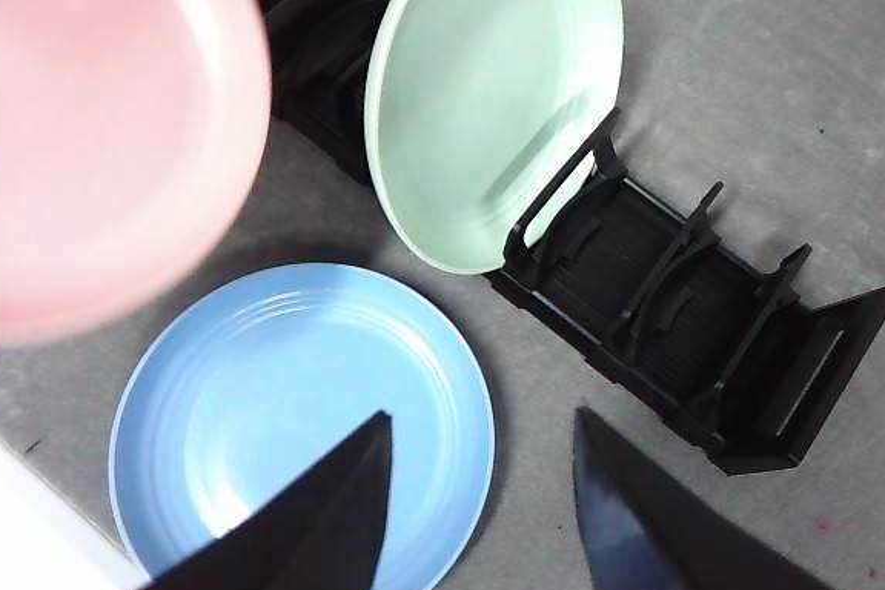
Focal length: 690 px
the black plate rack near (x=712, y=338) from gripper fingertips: 0.345m.
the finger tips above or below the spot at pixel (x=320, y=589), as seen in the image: Above.
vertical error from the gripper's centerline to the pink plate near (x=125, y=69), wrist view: Up 0.044m.
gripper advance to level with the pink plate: 0.196m.
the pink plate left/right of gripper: Left.
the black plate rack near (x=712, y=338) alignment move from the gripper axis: Right 0.145m; down 0.128m.
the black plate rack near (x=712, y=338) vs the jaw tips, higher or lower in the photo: Higher.
